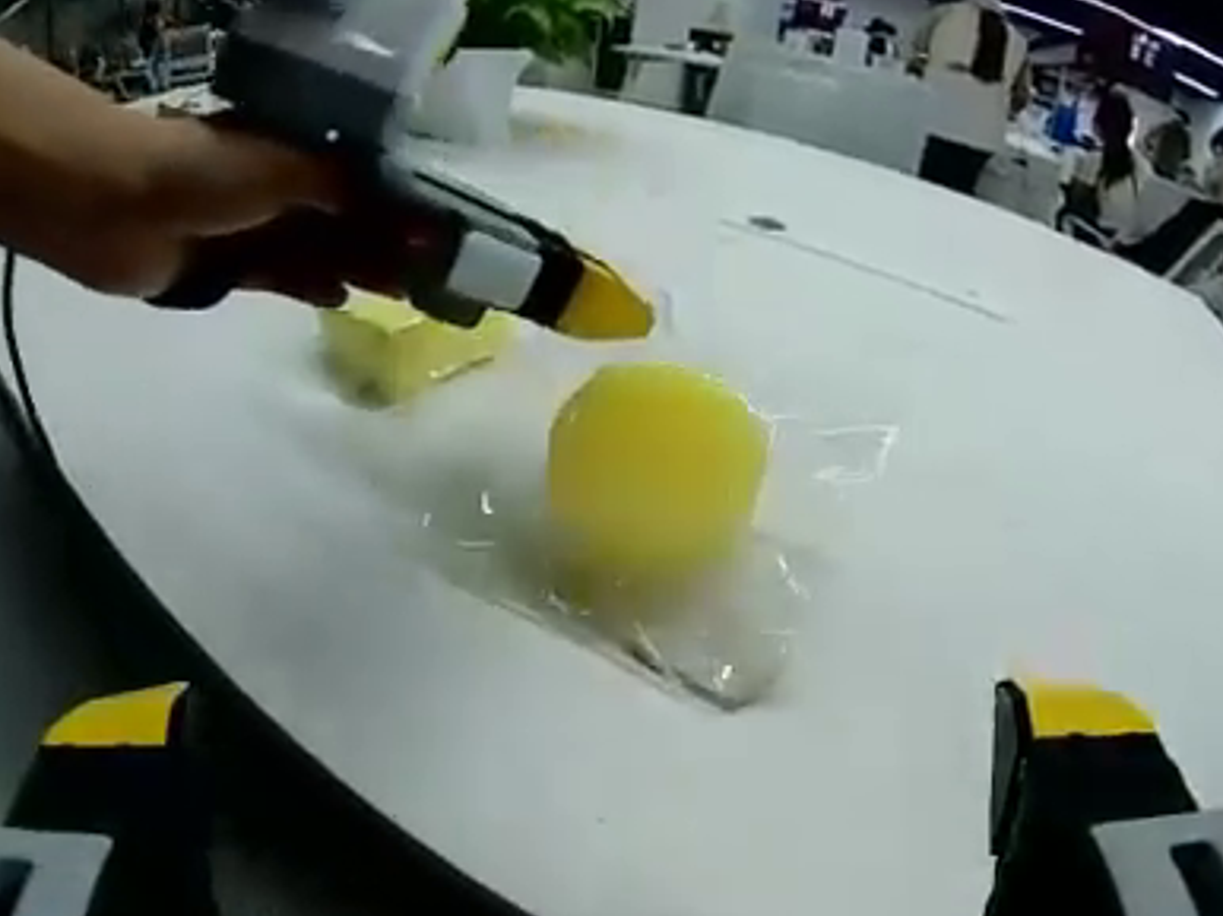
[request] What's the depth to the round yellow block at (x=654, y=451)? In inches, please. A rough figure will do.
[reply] 9
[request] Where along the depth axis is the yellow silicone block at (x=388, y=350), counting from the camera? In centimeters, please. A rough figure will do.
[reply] 31
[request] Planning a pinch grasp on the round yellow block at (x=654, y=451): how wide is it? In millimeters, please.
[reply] 78
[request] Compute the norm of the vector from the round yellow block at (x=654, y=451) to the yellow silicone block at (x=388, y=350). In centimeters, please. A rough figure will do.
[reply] 15
